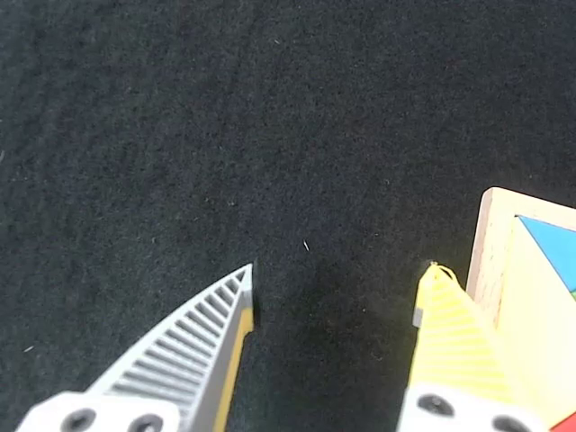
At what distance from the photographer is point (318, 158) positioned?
0.585 feet

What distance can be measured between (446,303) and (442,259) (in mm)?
54

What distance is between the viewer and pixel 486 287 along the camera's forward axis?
16.1 cm

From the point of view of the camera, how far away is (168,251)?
165 millimetres

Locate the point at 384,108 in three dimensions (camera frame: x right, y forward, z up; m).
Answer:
(0.048, 0.186, 0.046)

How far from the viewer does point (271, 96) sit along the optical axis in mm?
186

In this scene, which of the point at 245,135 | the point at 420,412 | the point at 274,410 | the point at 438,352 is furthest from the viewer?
the point at 245,135

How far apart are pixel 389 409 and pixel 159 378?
102 millimetres

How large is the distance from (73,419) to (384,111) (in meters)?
0.16

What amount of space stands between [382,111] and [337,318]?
0.09 metres

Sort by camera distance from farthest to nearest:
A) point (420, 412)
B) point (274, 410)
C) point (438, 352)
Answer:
point (274, 410) > point (438, 352) > point (420, 412)

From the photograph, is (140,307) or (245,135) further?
(245,135)

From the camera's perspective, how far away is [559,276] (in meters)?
0.16

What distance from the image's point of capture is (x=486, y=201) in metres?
0.17

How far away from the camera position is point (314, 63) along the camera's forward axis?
19.1 cm

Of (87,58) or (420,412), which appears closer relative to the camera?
(420,412)

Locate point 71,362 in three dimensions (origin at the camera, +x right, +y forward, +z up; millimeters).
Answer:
(-77, 154, -57)

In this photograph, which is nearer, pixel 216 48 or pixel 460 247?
pixel 460 247

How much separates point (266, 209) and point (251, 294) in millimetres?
58

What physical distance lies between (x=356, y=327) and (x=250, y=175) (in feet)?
0.25

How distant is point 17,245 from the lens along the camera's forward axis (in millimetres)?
164

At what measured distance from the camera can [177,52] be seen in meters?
0.19

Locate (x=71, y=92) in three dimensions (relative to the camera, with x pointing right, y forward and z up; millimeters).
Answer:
(-92, 183, 53)
